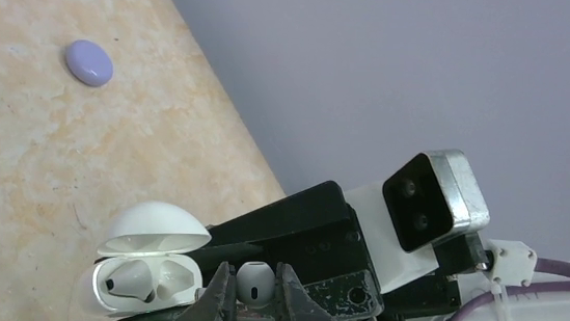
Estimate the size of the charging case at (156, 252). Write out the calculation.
Actual span ≈ 4.5 cm
Edge pixels: (123, 315), (180, 209)
Apparent span = √((180 − 123)² + (315 − 209)²) = 120 px
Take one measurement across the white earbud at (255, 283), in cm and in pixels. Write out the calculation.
Actual span ≈ 1.6 cm
Edge pixels: (255, 262), (255, 308)
Apparent span = 308 − 262 = 46 px
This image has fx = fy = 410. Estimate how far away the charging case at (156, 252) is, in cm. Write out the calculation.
Depth = focal length × actual span ÷ apparent span = 410 × 4.5 ÷ 120 = 15.4 cm
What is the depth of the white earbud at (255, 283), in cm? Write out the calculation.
Depth = focal length × actual span ÷ apparent span = 410 × 1.6 ÷ 46 = 14.3 cm
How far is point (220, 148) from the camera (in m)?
0.581
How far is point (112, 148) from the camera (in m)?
0.429
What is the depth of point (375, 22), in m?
0.563
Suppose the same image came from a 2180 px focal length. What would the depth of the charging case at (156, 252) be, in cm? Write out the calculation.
Depth = focal length × actual span ÷ apparent span = 2180 × 4.5 ÷ 120 = 81.8 cm
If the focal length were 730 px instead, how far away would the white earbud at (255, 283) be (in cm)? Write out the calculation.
Depth = focal length × actual span ÷ apparent span = 730 × 1.6 ÷ 46 = 25.4 cm
